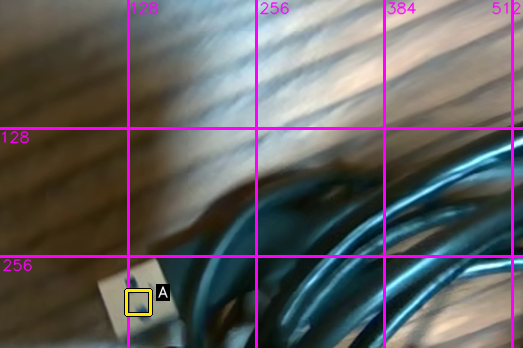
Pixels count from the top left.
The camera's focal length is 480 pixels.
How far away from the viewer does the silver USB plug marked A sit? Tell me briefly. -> The silver USB plug marked A has a depth from the camera of 0.098 m.
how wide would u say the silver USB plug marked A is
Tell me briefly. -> The breadth of the silver USB plug marked A is about 0.013 m.
